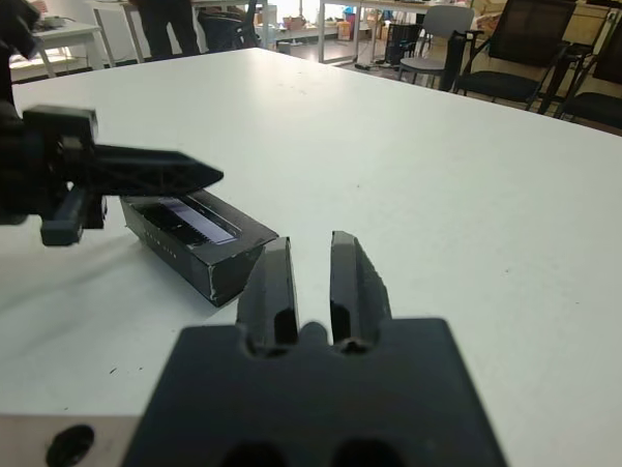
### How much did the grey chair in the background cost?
The photo can't show what the chair cost, so I can't tell.

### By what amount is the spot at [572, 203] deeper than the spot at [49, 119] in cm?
Something like 11.9 cm.

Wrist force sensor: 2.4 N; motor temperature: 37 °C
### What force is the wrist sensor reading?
The wrist force sensor reads 2.4 N.

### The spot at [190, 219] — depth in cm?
Roughly 21.6 cm from the viewpoint.

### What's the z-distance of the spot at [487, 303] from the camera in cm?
Somewhere near 19.7 cm.

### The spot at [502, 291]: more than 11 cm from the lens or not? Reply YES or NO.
YES

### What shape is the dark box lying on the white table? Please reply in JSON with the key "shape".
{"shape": "rectangular"}

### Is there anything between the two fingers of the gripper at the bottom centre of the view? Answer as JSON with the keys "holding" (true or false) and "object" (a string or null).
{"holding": false, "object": null}

